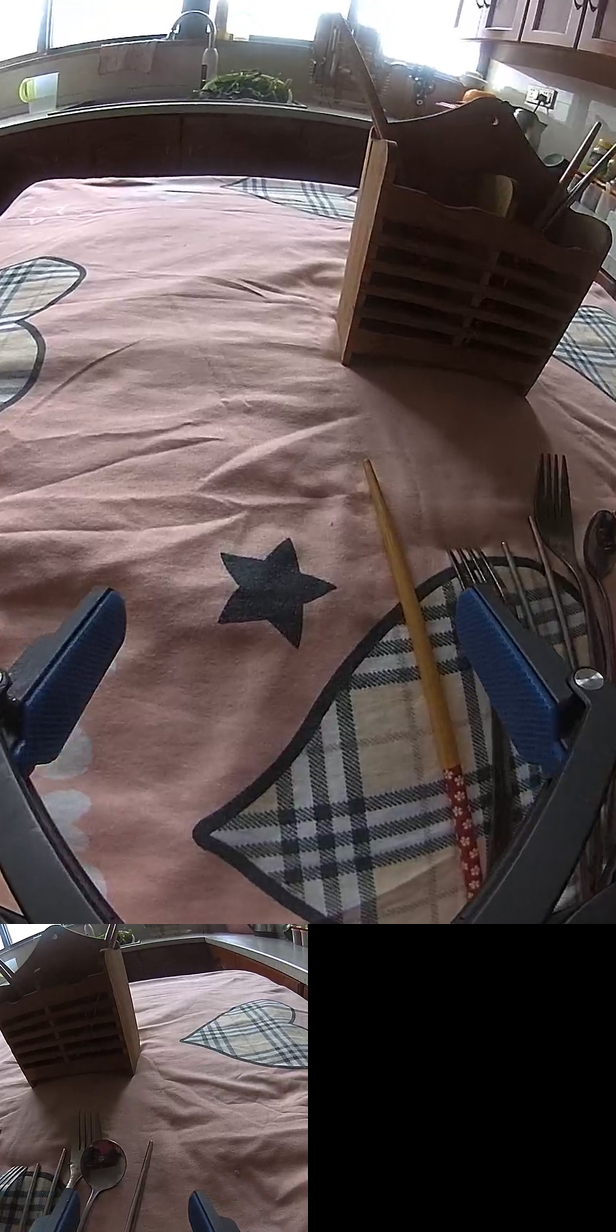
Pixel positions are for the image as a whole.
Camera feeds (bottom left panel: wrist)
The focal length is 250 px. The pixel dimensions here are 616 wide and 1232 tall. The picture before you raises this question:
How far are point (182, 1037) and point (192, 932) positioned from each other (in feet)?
5.077

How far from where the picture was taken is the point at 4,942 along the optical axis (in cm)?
173.2

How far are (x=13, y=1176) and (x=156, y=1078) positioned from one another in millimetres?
170

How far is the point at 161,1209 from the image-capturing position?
5.70 inches

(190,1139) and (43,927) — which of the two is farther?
(43,927)

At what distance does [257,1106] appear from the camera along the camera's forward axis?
206 millimetres

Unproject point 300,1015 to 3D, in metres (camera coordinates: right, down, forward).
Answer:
(0.227, -0.108, 0.341)

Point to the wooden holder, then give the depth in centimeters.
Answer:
(65,1032), 25.8 centimeters

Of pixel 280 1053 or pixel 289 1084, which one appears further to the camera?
pixel 280 1053

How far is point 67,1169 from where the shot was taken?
0.183m

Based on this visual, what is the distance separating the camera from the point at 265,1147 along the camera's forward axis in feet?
0.534

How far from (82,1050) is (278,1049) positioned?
0.222 m

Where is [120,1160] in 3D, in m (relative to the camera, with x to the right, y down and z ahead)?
(-0.023, 0.057, 0.168)

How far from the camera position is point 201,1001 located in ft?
1.442

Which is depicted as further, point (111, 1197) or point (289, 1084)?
point (289, 1084)

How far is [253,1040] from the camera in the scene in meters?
0.298

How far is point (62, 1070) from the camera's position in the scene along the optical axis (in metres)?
0.288

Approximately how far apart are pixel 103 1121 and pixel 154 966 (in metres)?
1.272
